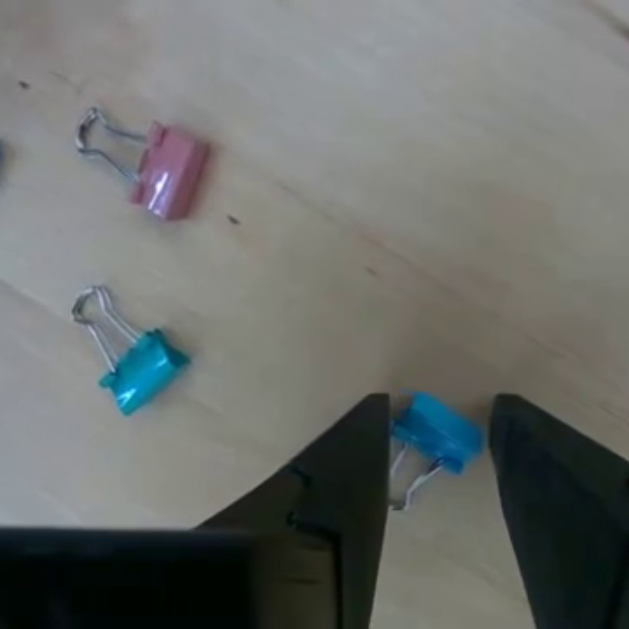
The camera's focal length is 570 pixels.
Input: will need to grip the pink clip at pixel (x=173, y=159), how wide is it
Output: 1.0 cm
